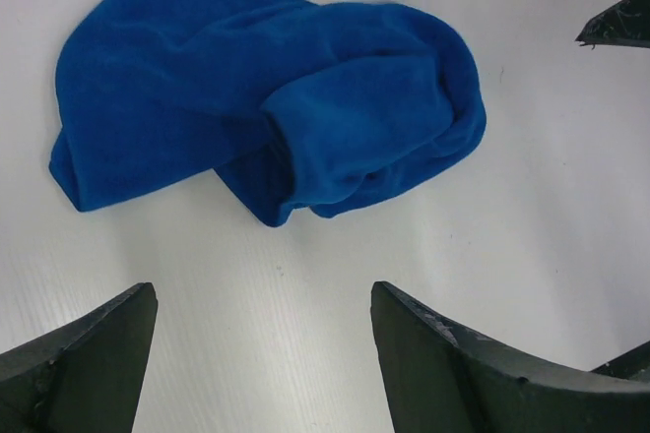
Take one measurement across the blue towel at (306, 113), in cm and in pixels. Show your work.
Actual span ≈ 33.9 cm
Opposite edges: (60, 113), (484, 113)
Apparent span = 484 - 60 = 424 px
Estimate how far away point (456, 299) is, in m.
0.38
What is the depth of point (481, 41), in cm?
40.6
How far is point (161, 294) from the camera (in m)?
0.30
